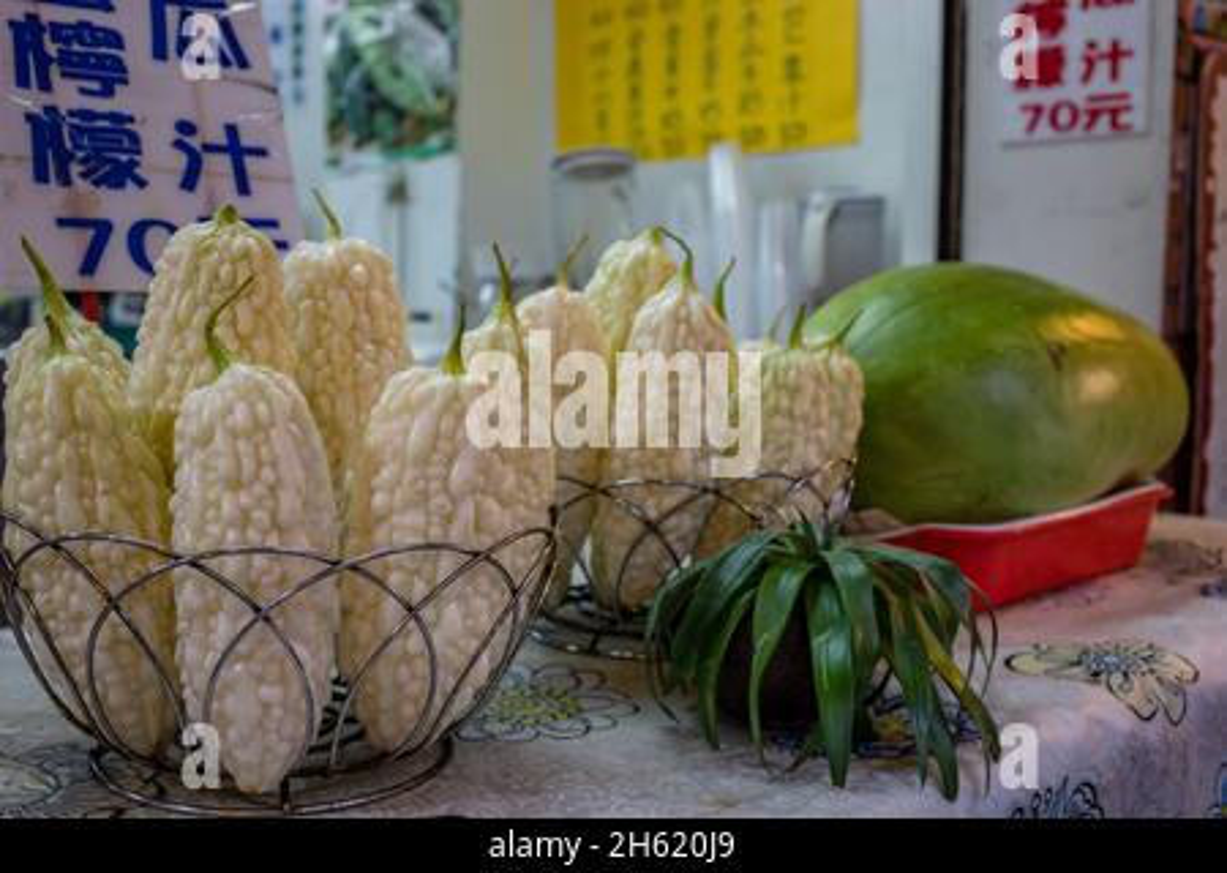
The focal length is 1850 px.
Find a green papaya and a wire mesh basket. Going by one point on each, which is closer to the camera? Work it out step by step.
Green papaya: at (1002, 394), depth ~ 154.4 cm
Wire mesh basket: at (663, 544), depth ~ 129.1 cm
Compare the depths: 129.1 < 154.4
Closer to the camera: wire mesh basket
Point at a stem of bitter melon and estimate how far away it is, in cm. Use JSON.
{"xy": [211, 328], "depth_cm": 104.6}
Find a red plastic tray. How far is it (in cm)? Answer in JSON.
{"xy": [1045, 544], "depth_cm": 153.9}
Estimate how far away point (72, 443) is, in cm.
106.8
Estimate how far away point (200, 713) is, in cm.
104.8
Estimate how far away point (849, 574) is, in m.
1.135
